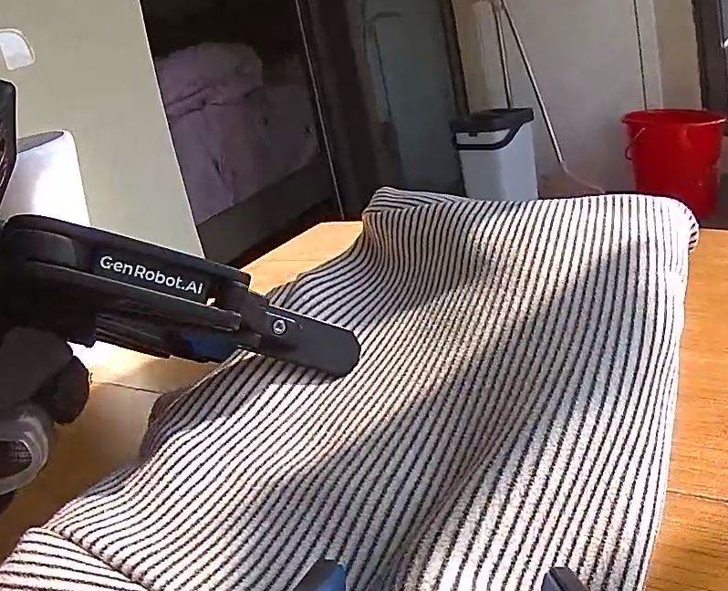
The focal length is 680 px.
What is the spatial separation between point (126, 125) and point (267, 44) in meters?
1.476

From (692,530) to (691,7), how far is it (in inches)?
92.55

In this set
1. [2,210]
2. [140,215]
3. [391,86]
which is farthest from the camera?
[391,86]

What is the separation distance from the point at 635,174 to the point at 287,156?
47.08 inches

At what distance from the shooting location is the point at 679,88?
2135mm

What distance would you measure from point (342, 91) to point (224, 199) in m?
0.642

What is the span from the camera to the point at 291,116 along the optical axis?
2.403 meters

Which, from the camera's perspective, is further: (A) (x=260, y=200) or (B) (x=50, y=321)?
(A) (x=260, y=200)

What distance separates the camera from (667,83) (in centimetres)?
214.0

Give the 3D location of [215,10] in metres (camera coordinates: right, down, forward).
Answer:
(-0.482, -0.918, 1.996)

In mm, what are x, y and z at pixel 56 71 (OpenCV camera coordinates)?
(-392, -298, 771)

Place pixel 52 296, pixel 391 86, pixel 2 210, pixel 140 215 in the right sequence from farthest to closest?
pixel 391 86 > pixel 140 215 > pixel 2 210 > pixel 52 296

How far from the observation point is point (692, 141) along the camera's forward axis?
1883mm

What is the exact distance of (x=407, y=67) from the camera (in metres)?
2.261

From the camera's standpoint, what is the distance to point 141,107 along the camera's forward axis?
0.907 m

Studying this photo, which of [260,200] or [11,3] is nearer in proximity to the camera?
[11,3]

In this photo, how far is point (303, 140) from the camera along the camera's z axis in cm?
247.5

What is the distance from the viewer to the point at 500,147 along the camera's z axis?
1.897 meters

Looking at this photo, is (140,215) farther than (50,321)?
Yes

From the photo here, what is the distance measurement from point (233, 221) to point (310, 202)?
0.444 meters

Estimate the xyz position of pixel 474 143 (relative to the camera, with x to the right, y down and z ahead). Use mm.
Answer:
(312, -451, 1940)

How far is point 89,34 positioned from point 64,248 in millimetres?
765

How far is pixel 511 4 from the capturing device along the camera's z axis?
2.160m
